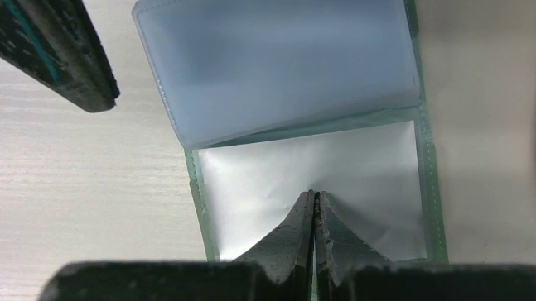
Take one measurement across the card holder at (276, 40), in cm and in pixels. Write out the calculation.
Physical size: about 9.3 cm
Edges: (152, 70), (406, 21)
Apparent size = sqrt((406 - 152)^2 + (70 - 21)^2) = 259 px
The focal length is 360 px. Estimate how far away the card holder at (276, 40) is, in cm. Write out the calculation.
Depth = focal length * physical size / apparent size = 360 * 9.3 / 259 = 12.9 cm
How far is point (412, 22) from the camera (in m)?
0.143
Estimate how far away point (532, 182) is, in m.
0.150
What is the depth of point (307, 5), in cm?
12.4
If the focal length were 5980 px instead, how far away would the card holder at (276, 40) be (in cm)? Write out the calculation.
Depth = focal length * physical size / apparent size = 5980 * 9.3 / 259 = 214.7 cm
